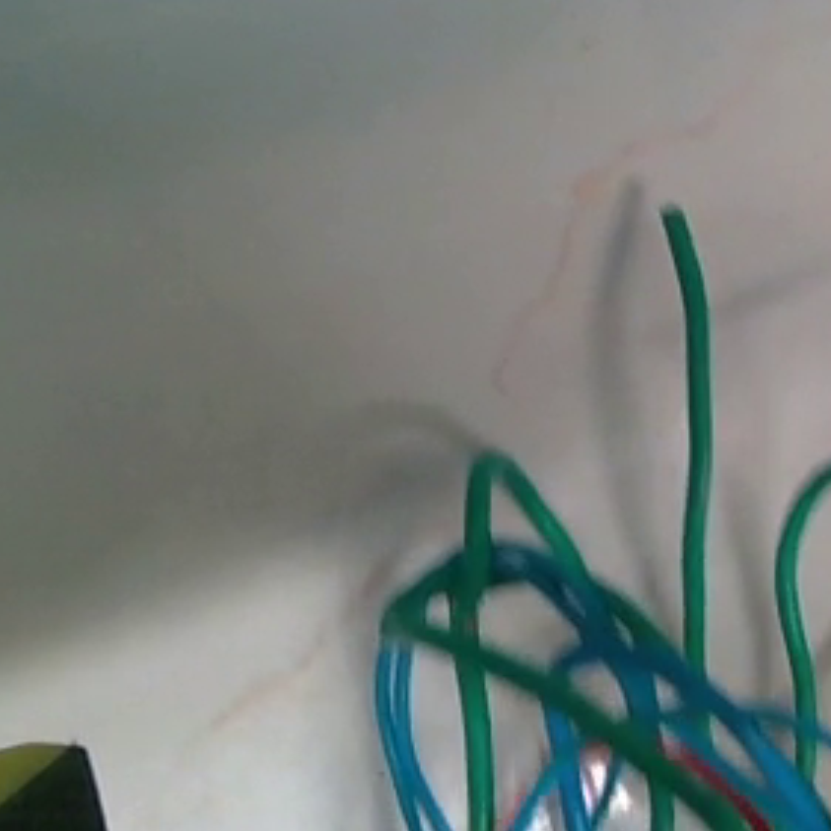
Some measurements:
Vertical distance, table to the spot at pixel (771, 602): 0.0 inches
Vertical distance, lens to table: 5.5 inches
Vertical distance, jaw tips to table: 2.2 inches
